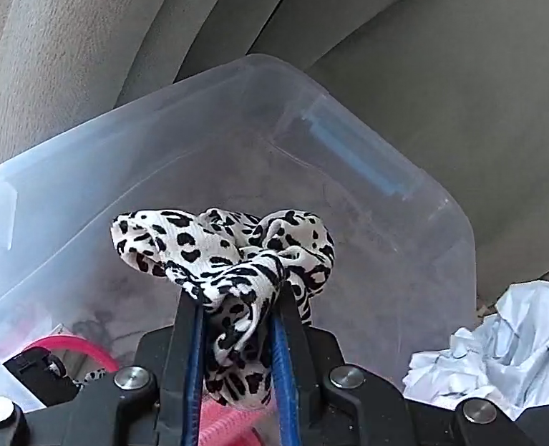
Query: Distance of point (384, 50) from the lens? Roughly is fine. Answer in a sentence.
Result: Point (384, 50) appears at a camera distance of 43 cm.
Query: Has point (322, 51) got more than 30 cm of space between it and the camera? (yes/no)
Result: Yes
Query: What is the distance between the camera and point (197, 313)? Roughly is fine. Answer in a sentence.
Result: The z-distance from the camera to point (197, 313) is 10 cm.
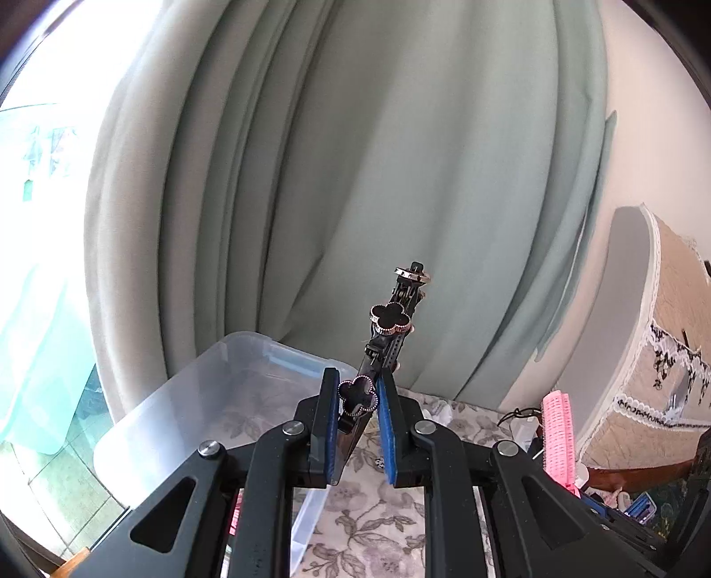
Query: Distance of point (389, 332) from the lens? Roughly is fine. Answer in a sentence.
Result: Point (389, 332) appears at a camera distance of 11 cm.
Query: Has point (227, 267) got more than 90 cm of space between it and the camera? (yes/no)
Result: No
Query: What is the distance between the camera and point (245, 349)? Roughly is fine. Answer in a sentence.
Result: The z-distance from the camera to point (245, 349) is 36 cm.
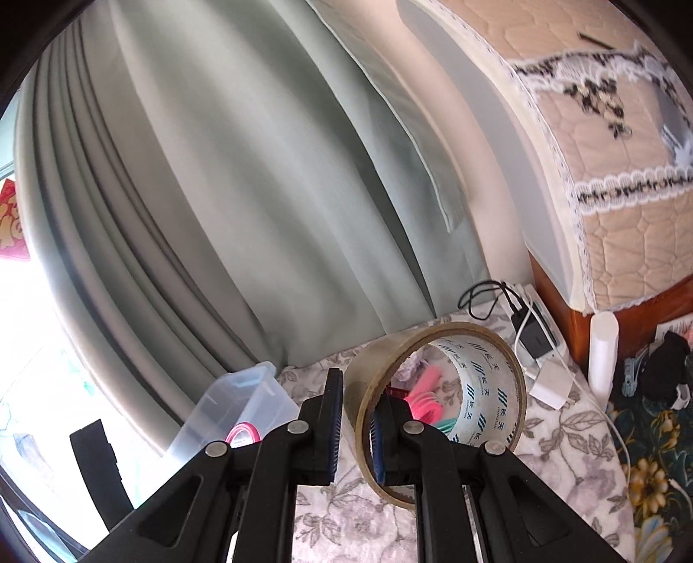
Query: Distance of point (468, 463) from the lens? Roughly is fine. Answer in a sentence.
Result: Point (468, 463) appears at a camera distance of 6 cm.
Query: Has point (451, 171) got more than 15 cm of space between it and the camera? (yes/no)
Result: Yes
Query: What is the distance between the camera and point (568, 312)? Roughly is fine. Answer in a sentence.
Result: The z-distance from the camera to point (568, 312) is 26 cm.
